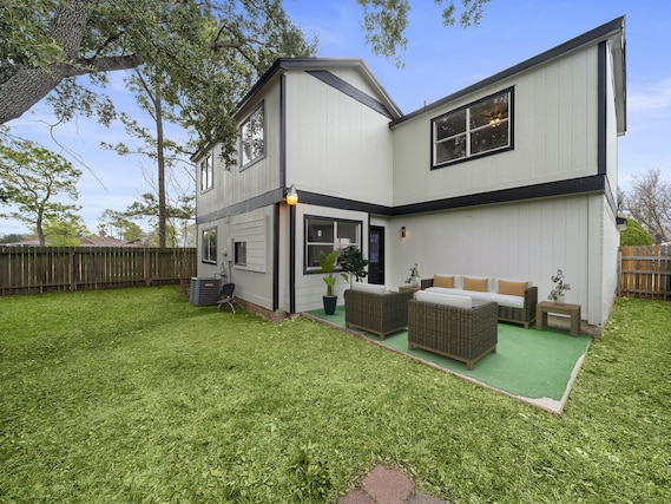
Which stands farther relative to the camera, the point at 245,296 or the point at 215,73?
the point at 245,296

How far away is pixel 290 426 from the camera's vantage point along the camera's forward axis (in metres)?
2.35

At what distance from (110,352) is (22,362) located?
37.6 inches

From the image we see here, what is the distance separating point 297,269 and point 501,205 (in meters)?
4.84

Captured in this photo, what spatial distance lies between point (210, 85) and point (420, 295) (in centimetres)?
509

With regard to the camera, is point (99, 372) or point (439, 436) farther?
point (99, 372)

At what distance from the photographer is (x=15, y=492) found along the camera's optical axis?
175 centimetres

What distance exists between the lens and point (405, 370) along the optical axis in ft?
11.2

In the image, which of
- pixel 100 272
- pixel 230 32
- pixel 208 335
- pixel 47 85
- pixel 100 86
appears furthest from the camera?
pixel 100 272

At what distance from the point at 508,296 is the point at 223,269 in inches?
305

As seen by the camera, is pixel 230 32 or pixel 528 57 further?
pixel 230 32

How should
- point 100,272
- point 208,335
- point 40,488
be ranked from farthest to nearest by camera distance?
point 100,272 > point 208,335 > point 40,488

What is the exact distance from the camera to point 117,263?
10922mm

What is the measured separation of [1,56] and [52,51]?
16.1 inches

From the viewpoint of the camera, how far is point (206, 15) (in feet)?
22.3

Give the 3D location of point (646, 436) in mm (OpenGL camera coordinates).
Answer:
(2561, -1515, -2191)

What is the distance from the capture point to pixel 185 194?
1764 centimetres

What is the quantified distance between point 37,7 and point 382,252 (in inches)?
295

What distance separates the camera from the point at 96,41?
17.8 ft

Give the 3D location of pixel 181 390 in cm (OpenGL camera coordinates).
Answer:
(-170, -152, -302)

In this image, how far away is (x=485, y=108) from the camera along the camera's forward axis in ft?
21.0

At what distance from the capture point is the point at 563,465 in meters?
1.89

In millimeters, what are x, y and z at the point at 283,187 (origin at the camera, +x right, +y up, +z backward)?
(-1117, 1392, -5854)
